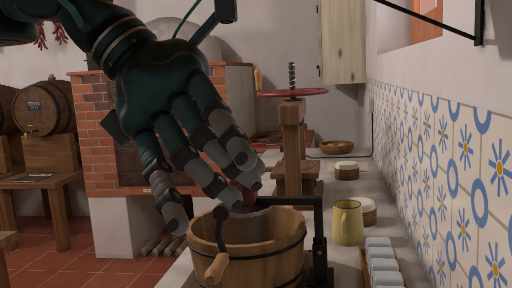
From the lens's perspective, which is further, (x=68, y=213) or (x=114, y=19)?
(x=68, y=213)

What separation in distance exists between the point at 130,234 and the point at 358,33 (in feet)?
7.18

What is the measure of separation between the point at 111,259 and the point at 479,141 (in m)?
3.09

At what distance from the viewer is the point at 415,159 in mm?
1075

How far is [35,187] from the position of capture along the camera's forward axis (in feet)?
10.73

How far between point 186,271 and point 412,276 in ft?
1.82

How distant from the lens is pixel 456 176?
0.71 metres

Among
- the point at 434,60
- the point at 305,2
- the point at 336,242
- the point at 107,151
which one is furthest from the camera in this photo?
the point at 305,2

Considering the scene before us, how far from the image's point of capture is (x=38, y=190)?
4.31 m

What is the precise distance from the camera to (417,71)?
1.02m

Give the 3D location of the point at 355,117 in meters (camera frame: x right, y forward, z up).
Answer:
(0.873, 3.576, 0.232)

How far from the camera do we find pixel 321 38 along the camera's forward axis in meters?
2.63

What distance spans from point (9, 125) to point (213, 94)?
4114 mm

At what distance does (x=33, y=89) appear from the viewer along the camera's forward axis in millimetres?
3426

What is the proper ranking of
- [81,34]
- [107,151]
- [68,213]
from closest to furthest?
1. [81,34]
2. [107,151]
3. [68,213]

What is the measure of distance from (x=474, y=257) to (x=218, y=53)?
9.239 ft

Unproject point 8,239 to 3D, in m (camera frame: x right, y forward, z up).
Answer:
(-1.295, 2.133, -0.500)

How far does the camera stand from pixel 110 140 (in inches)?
117.62

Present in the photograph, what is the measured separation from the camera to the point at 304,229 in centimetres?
92.6

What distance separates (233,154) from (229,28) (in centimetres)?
352.4

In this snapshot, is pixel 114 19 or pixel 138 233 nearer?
pixel 114 19

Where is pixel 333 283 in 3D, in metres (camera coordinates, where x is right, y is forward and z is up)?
(0.173, 0.910, -0.311)

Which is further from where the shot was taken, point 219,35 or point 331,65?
point 219,35
